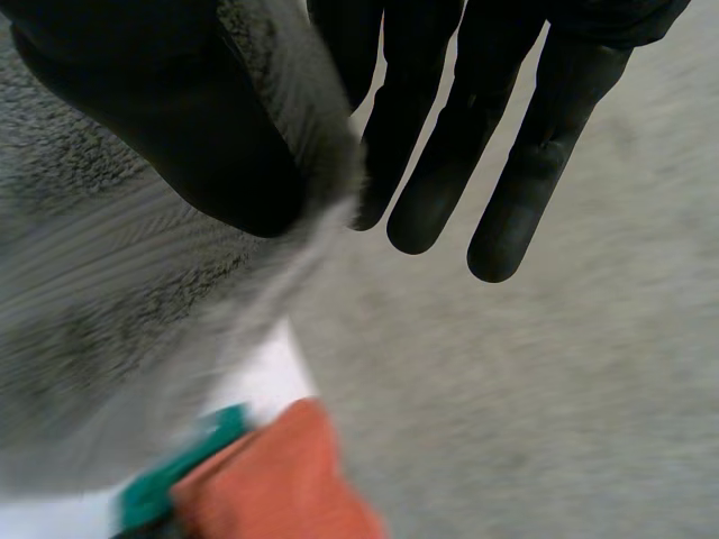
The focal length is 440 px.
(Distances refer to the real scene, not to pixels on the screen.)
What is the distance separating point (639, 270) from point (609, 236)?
0.201ft

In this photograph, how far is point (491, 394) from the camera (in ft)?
2.20

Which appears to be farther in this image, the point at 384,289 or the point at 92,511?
the point at 384,289

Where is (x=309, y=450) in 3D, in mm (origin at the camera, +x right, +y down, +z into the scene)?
(-41, 164, 390)

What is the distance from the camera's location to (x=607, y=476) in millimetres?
642

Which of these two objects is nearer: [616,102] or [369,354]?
[616,102]

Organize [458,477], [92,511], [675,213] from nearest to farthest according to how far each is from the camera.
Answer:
[92,511], [675,213], [458,477]

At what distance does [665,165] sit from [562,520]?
1.755ft

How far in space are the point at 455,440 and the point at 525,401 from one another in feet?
0.41

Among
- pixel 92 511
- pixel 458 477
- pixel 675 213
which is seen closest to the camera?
pixel 92 511

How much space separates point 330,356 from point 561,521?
43.2cm

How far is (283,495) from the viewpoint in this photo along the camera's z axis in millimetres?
340

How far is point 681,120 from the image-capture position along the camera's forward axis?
0.56 meters

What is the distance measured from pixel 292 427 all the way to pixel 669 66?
62.7 centimetres

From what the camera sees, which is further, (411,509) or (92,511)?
(411,509)

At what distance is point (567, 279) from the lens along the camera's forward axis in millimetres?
624

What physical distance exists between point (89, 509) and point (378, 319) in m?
0.45

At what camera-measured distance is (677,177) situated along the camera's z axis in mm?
571

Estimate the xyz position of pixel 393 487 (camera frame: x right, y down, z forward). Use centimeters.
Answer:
(6.4, 37.0, 73.3)

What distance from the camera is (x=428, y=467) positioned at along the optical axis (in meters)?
0.71

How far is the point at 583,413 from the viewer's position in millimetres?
640

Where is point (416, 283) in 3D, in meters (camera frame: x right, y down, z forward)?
(0.093, 0.027, 0.678)

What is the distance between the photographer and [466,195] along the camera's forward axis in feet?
2.11
